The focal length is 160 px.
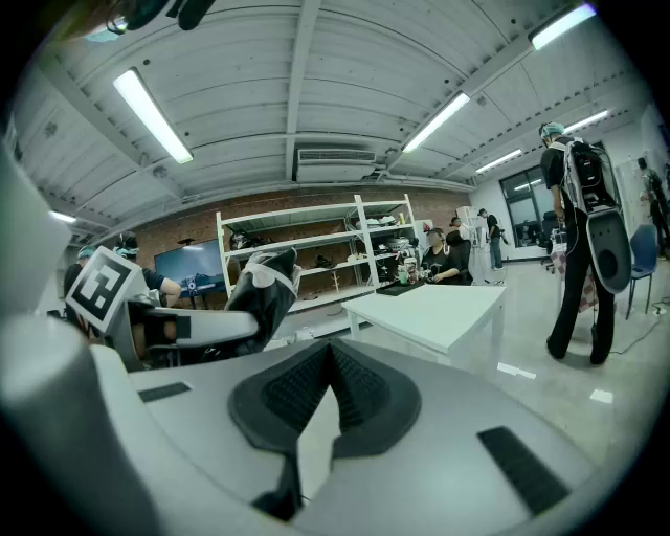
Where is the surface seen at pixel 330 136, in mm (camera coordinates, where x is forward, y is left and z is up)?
(1728, 46, 1663)

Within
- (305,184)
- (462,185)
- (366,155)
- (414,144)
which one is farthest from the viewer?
(462,185)

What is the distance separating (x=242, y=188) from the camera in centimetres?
227.4

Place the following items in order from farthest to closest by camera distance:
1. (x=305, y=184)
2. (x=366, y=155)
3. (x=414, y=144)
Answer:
(x=305, y=184) > (x=366, y=155) > (x=414, y=144)

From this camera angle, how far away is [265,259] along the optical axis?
188 millimetres

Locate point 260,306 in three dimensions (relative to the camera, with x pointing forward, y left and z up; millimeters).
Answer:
(159, 80, -46)

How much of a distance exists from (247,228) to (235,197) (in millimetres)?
737

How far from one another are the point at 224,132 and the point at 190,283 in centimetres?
202.2

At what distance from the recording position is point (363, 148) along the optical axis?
233.0cm

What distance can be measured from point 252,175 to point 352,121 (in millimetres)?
1869

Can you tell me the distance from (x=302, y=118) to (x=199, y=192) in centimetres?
230.4

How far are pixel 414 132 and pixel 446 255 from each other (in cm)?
201.1

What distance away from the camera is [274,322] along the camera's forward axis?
0.175 m

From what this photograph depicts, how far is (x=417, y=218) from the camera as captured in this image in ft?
11.011

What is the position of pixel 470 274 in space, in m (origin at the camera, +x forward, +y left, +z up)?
(1.784, -1.896, -0.149)

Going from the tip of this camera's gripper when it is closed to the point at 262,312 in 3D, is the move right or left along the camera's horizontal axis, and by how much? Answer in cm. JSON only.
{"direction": "left", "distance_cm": 7.1}

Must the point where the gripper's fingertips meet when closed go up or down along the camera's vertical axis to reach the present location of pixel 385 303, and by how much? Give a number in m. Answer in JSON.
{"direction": "down", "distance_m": 0.180}

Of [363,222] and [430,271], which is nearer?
[430,271]

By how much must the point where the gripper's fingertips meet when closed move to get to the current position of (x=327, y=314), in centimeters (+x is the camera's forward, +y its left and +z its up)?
(250.2, 10.7, -80.8)

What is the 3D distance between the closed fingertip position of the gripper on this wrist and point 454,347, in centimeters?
48.3

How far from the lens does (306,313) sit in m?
2.521

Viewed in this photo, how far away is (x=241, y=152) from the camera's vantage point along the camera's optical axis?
1.789m

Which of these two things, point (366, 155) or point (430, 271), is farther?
point (366, 155)

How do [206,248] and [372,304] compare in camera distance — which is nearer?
[372,304]

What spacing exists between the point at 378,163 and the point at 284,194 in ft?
6.481

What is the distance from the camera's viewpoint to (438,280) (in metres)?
1.721

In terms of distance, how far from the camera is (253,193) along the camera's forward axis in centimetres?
244.3
